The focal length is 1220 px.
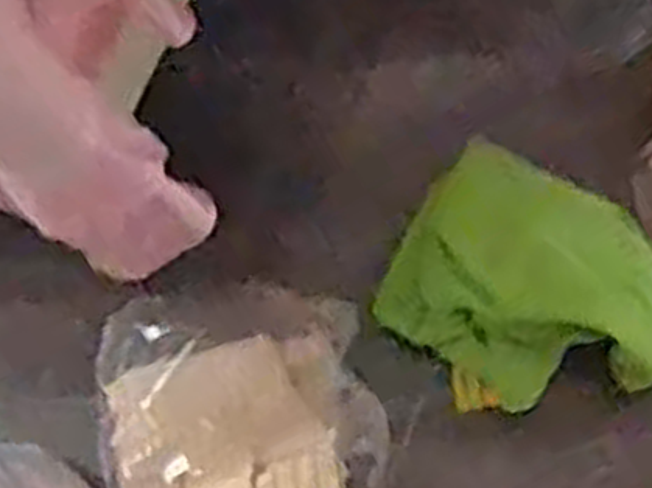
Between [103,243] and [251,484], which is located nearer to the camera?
[103,243]

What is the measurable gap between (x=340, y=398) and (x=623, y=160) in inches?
18.19

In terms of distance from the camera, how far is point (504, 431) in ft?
4.237

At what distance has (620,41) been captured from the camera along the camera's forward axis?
1.435m

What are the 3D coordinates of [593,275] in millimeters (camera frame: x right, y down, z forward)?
(281, 32, 1267)

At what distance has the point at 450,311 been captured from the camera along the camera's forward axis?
1.308 meters

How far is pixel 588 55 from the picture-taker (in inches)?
57.10

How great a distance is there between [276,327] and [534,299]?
0.273m

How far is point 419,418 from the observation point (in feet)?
4.281

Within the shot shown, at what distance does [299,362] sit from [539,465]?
27.8 cm

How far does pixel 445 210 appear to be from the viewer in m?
1.326

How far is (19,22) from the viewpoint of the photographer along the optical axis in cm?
99.2

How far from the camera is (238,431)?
1272mm

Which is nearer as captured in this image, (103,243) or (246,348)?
(103,243)

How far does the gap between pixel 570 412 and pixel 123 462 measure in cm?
46.8

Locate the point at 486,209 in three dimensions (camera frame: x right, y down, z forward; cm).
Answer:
(17.2, -3.8, 131.1)

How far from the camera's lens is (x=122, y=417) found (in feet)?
4.256

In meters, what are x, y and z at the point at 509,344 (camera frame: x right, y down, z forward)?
(0.195, 0.106, 1.291)

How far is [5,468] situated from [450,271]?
487 millimetres

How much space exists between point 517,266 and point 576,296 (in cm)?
7.2
